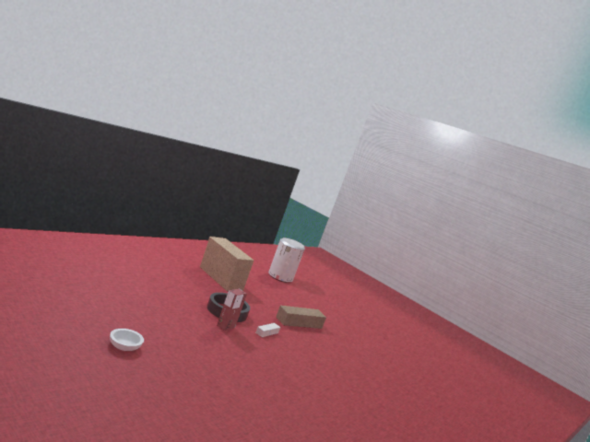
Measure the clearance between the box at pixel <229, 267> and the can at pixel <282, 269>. about 0.168 m
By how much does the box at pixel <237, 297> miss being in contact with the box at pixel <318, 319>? about 0.141 m
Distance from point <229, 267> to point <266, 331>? about 0.233 m
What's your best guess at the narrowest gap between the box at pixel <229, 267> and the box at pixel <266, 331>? about 0.178 m
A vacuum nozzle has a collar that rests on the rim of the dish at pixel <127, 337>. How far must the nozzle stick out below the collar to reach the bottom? about 0.012 m
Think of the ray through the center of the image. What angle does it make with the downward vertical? about 79 degrees
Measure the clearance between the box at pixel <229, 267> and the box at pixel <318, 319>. about 0.126 m
